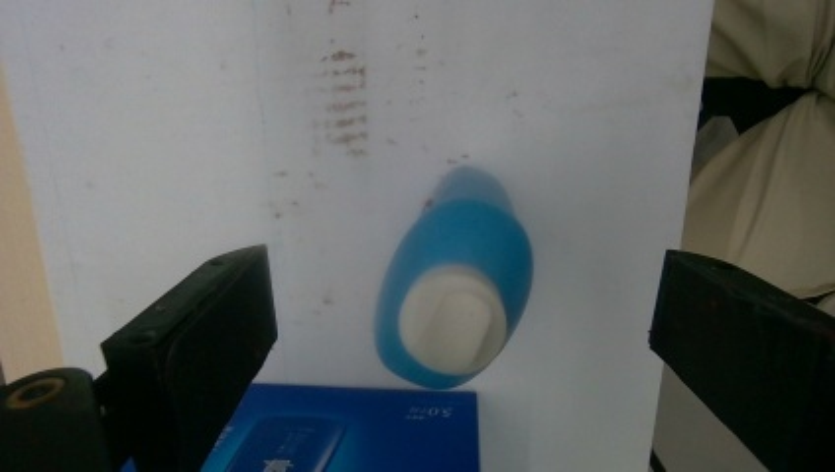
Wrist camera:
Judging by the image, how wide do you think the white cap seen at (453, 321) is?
roughly 0.035 m
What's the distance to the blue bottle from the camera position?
roughly 0.136 m
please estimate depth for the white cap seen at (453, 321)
roughly 0.139 m
